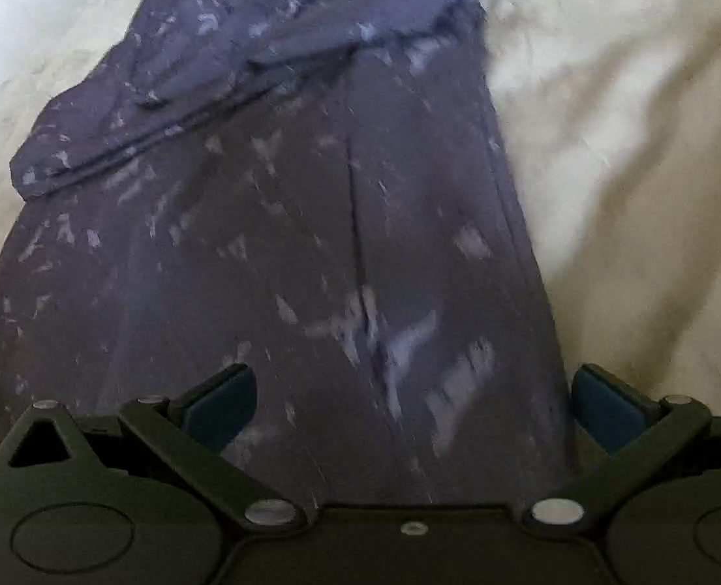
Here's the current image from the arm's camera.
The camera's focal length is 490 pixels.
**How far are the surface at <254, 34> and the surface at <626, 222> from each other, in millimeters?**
307 mm

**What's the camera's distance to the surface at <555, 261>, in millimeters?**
176 mm

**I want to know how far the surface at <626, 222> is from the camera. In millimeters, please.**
169 mm

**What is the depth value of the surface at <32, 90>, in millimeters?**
576 mm

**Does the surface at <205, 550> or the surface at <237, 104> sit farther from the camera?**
The surface at <237, 104>

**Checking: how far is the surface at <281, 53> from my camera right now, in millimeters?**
292 mm

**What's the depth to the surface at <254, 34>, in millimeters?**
336 mm

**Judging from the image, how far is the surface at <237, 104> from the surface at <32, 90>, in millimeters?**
552 mm

